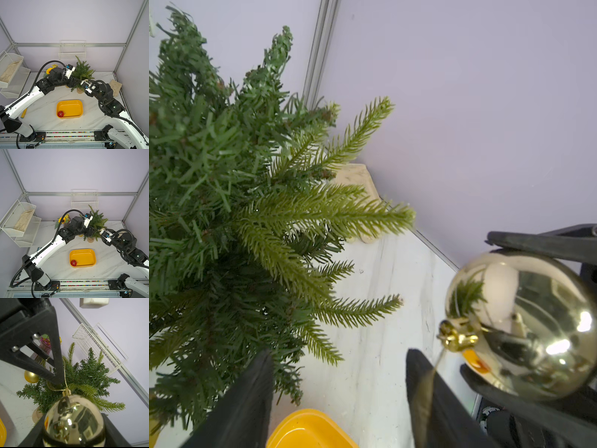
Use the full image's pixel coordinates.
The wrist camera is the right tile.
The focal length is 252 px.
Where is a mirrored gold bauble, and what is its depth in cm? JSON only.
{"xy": [526, 326], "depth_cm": 9.2}
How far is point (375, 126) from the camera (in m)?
0.170
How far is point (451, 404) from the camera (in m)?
0.067
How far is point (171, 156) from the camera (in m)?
0.106
